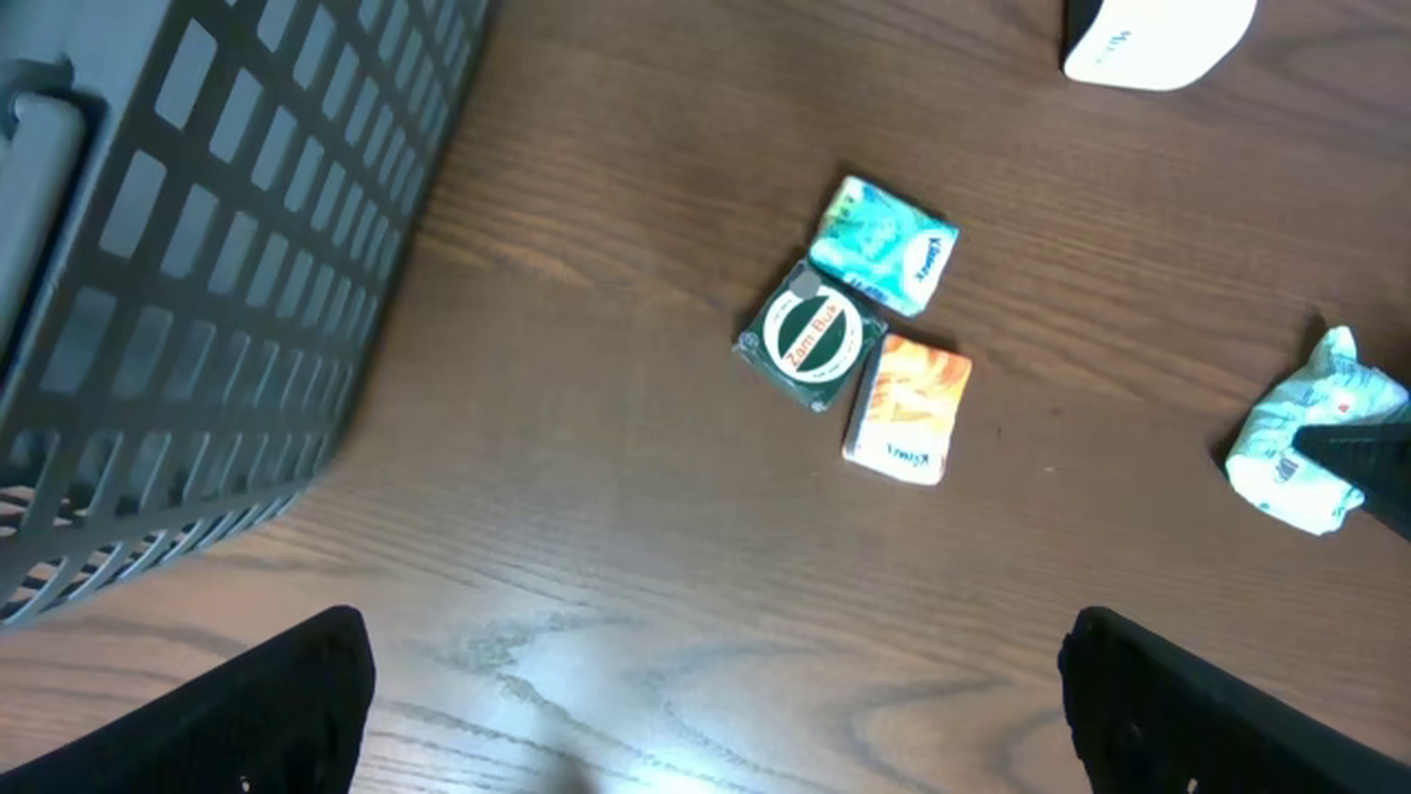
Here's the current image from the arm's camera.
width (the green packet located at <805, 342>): 6.1 cm
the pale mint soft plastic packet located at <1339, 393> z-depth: 42.6 cm
